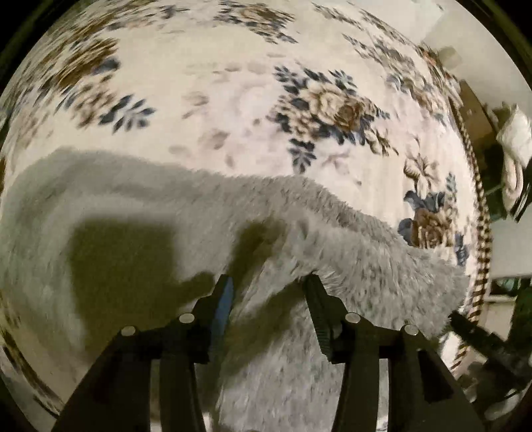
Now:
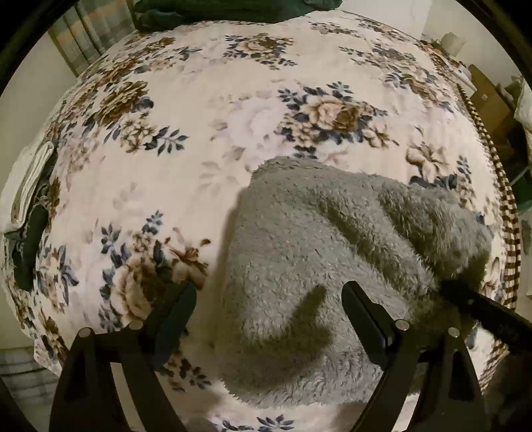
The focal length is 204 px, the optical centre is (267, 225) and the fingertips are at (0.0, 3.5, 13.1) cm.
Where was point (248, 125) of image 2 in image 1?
[235, 104]
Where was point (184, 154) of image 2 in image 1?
[147, 133]
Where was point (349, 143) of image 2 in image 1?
[350, 145]
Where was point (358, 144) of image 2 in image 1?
[359, 147]
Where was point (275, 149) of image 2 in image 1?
[266, 139]
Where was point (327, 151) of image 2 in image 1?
[327, 151]
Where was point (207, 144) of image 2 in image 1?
[180, 122]
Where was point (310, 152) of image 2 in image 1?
[308, 149]
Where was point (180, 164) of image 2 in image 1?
[140, 147]
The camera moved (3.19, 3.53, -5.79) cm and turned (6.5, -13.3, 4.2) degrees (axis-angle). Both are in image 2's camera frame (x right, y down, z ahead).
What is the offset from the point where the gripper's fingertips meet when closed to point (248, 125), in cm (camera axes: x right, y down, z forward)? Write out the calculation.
Same point in image 1: (235, 104)
Lens distortion: too large to triangulate
Depth ≈ 28.5 cm
Right of the camera ≈ -2.9 cm
Down from the camera ≈ -15.3 cm
Offset = (right, down, depth) - fingertips = (-2.9, -15.3, 28.5) - (0.0, 3.5, 13.1) = (-2.9, -18.8, 15.4) cm
Is that point where the fingertips would close? no
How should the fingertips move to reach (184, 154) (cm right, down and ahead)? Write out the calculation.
Same point in image 1: (147, 133)
Lens distortion: too large to triangulate
Depth ≈ 27.1 cm
Right of the camera ≈ -12.4 cm
Down from the camera ≈ -10.5 cm
Offset = (right, down, depth) - fingertips = (-12.4, -10.5, 27.1) - (0.0, 3.5, 13.1) = (-12.4, -14.0, 14.0) cm
Is that point where the fingertips would close? no
